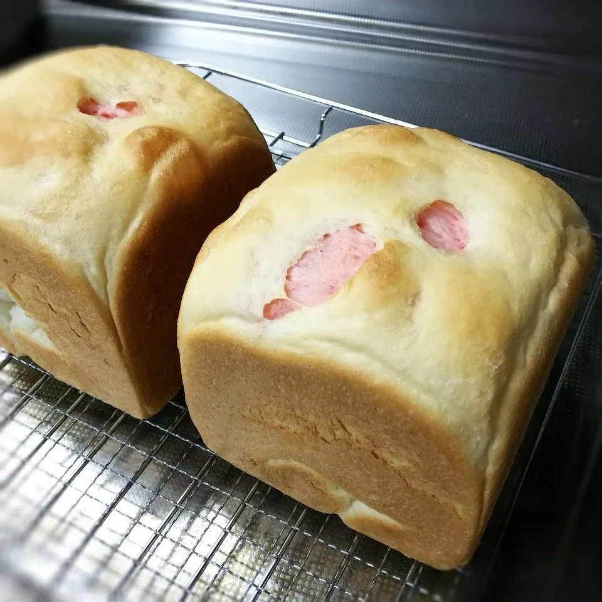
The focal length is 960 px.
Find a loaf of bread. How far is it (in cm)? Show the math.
Location: (385, 329)
Edge pixels: (303, 501), (469, 147)
Span in pixels = sqrt((469 - 303)**2 + (501 - 147)**2) = 391 px
Actual span ~ 14.5 cm
Distance from the camera = focal length * actual span / span in pixels = 960 * 14.5 / 391 = 35.6 cm
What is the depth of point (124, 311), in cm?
40.2
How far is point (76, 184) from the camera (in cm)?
38.7
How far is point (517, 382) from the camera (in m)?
0.339
